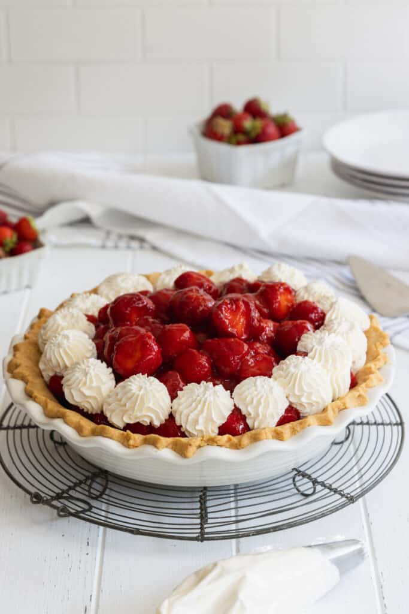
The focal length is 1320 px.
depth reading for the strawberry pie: 89.3 centimetres
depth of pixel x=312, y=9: 152.4 centimetres
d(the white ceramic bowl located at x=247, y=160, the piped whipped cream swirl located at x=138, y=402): 57.1 centimetres
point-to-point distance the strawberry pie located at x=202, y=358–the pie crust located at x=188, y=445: 7.5 centimetres
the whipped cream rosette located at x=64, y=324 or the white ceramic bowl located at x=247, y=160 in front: the whipped cream rosette
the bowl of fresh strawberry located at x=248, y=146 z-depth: 137.4 centimetres
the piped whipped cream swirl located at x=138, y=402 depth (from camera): 86.3 centimetres
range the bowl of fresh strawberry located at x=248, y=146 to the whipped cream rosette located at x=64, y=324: 47.3 centimetres
